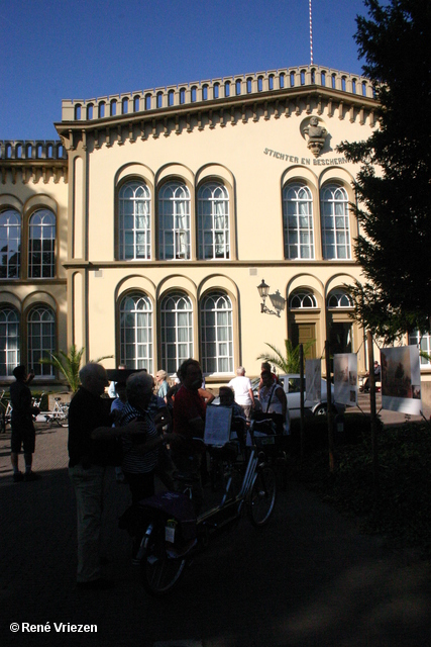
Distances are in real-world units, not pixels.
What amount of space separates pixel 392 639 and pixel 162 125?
22214mm

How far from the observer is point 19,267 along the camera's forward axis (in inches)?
977

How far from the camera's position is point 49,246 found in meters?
25.0

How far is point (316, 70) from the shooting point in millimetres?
24062

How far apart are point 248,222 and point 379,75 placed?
14077 millimetres

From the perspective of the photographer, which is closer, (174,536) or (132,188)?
(174,536)

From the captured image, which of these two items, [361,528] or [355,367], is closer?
[361,528]

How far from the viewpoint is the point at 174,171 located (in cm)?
2342

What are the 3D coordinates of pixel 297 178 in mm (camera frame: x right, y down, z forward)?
(3381, -5990, 24016)

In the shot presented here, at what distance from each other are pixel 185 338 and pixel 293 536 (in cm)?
1708

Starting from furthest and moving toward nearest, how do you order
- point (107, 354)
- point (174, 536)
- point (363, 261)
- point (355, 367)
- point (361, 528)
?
point (107, 354) > point (363, 261) > point (355, 367) > point (361, 528) > point (174, 536)

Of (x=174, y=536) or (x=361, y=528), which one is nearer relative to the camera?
(x=174, y=536)

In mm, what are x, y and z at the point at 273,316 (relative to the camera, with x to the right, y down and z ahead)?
(2302, -262, 23234)

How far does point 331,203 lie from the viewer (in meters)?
24.4

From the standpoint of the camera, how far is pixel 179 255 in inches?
924

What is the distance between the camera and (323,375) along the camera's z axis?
2234 centimetres

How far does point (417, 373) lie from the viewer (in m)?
6.99

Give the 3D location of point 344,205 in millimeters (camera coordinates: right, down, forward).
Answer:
(5451, -4961, 24500)

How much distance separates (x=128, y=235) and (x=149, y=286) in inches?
90.6

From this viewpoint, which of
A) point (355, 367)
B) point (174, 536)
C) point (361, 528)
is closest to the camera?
point (174, 536)

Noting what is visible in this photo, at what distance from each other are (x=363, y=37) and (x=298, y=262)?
1446cm

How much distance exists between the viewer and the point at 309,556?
560 cm

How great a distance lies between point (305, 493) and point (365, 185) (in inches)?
210
